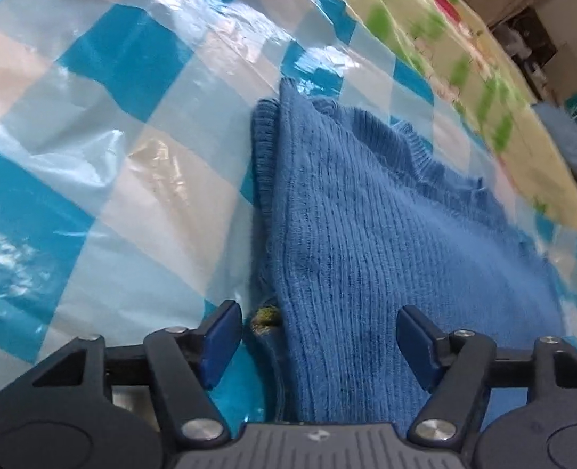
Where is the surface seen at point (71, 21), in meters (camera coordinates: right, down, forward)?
(-0.104, -0.097, 0.146)

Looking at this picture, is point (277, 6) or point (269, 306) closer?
point (269, 306)

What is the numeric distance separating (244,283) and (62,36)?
13.8 cm

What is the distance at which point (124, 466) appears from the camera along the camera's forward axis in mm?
50

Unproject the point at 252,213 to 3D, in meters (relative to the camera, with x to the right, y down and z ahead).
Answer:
(-0.016, -0.009, 0.179)

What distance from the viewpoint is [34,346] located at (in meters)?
0.10

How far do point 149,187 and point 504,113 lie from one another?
0.51 metres

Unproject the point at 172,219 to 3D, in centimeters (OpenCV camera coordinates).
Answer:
(-4.4, -0.5, 14.8)

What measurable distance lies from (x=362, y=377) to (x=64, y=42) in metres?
0.20

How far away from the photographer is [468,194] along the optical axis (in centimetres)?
31.6

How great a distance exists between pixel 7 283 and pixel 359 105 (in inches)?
10.52

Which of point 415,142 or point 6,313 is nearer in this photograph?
point 6,313

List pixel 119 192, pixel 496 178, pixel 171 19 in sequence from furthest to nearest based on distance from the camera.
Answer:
pixel 496 178 → pixel 171 19 → pixel 119 192

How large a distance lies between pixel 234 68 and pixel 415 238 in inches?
5.48

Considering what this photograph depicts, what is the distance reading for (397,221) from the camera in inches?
8.31

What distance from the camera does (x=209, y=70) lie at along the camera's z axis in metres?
0.19

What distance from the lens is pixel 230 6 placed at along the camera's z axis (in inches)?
9.00

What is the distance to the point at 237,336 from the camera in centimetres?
13.6

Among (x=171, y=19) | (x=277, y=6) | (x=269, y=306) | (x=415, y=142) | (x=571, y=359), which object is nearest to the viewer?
(x=571, y=359)

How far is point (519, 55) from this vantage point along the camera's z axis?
145.0 centimetres

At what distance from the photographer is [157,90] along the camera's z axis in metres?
0.17

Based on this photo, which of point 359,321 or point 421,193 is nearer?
point 359,321

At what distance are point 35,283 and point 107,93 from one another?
86 millimetres
